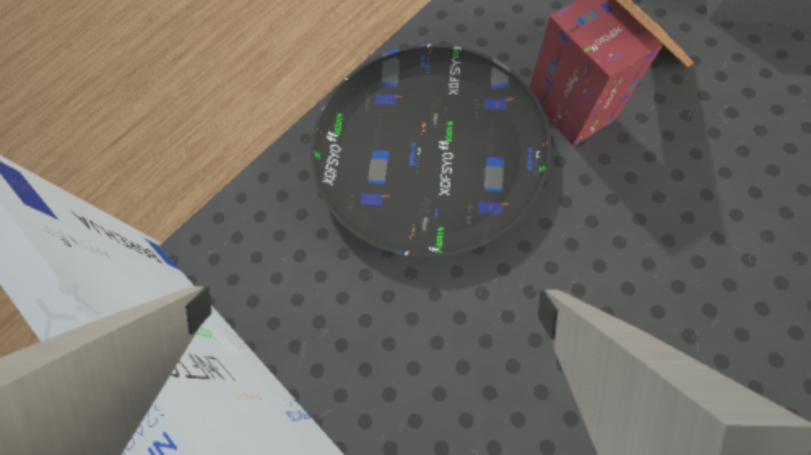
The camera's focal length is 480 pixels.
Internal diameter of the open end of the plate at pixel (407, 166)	196 millimeters
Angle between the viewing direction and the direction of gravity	20 degrees
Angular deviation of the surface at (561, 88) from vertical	0 degrees
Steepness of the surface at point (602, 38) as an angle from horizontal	0 degrees
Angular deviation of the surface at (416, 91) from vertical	90 degrees
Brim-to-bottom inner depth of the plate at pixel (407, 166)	15 millimeters
